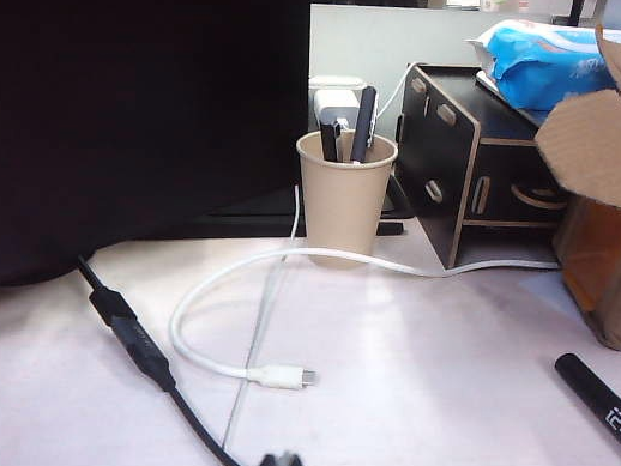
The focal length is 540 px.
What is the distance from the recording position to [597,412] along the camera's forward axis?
0.29m

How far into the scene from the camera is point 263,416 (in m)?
0.30

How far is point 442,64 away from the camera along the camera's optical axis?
1.944ft

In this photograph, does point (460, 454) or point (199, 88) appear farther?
point (199, 88)

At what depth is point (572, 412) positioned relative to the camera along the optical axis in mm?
303

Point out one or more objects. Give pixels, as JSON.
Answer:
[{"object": "white cable", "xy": [245, 368]}, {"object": "black cable", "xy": [137, 339]}]

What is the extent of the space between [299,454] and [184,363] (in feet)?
0.32

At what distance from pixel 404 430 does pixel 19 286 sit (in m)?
0.29

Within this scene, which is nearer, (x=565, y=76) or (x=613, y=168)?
(x=613, y=168)

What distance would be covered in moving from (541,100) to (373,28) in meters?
0.22

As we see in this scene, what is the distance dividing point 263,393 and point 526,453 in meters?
0.15

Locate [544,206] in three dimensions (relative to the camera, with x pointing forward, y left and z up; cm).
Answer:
(39.2, -17.1, 1.9)

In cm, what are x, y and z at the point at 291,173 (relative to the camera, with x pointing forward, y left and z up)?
(44.2, 1.5, 4.8)

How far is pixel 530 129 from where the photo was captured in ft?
1.30

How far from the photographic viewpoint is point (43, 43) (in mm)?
280

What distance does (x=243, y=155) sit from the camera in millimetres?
401

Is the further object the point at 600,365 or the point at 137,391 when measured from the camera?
the point at 600,365

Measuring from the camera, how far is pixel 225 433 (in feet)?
0.94
